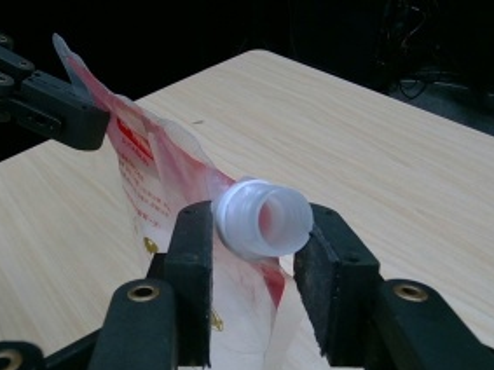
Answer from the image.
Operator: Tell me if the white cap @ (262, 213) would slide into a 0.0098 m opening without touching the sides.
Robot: nope
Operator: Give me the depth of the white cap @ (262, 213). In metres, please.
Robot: approximately 0.08 m
